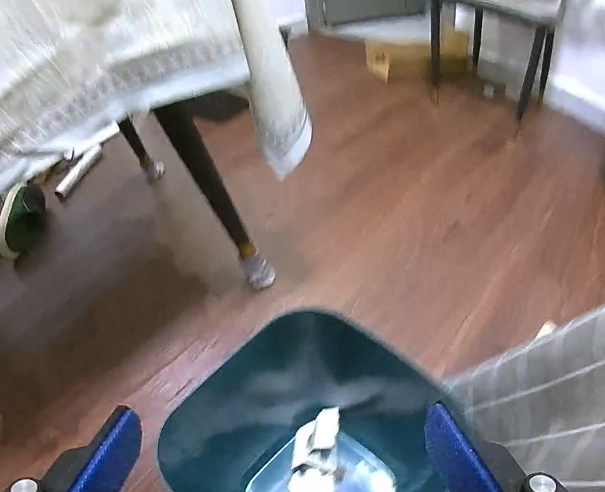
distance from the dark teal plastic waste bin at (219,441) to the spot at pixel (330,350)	0.171 m.
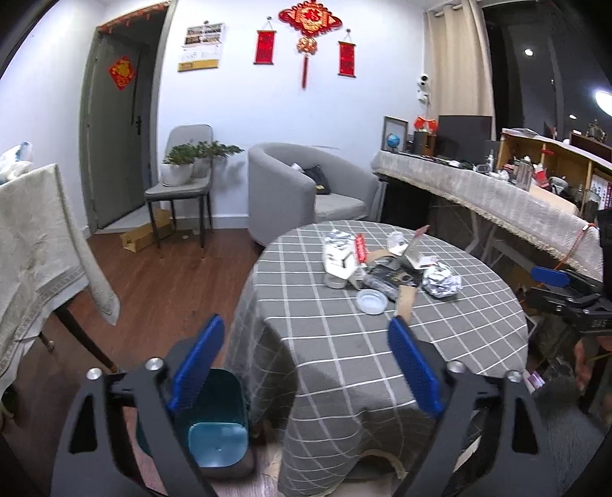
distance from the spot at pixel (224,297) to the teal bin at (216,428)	0.648 m.
